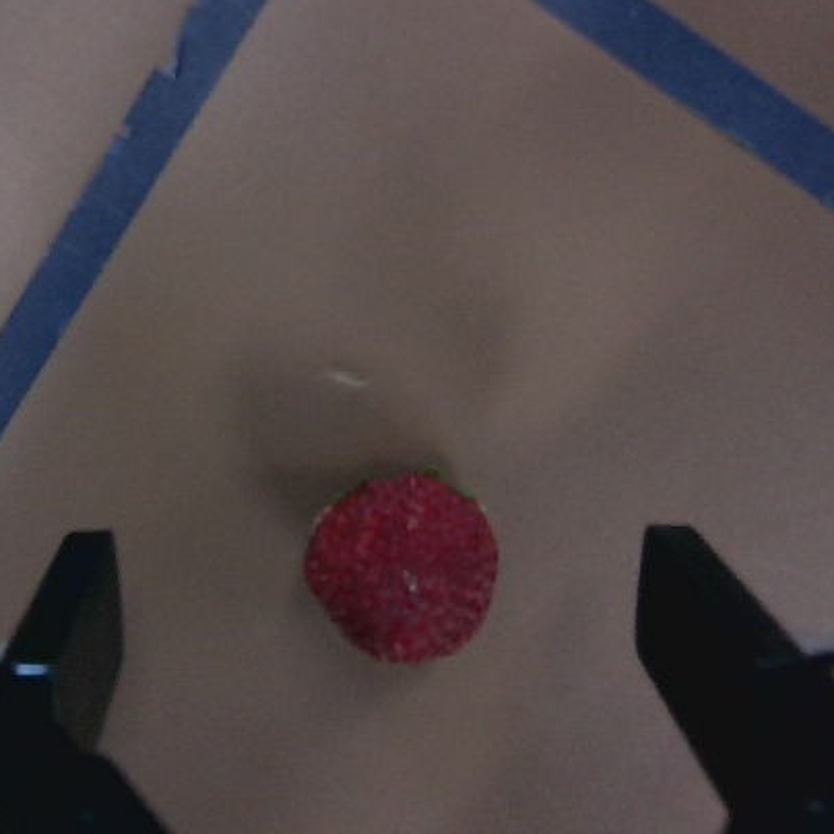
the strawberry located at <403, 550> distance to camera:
15 cm
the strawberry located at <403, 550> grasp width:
3 cm
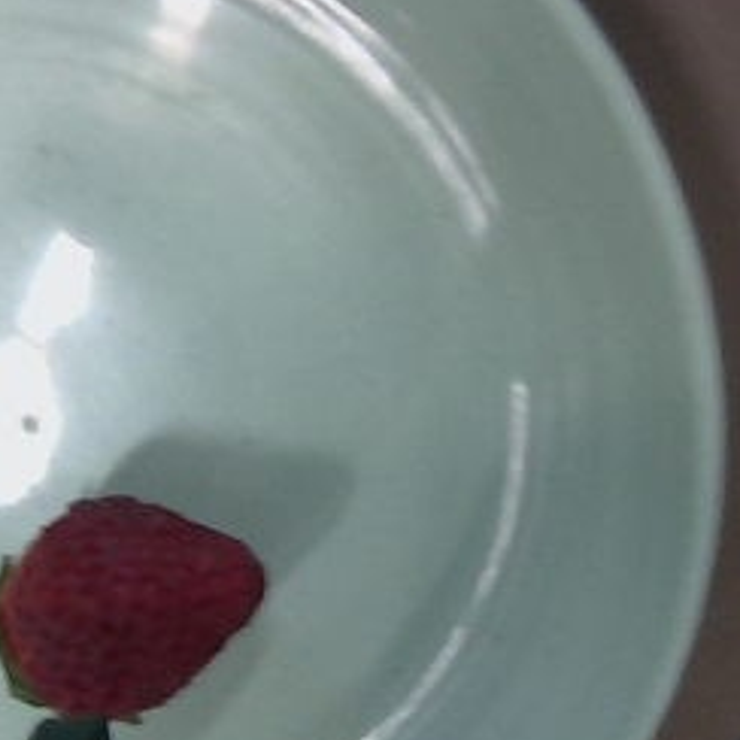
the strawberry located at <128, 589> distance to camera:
19 cm
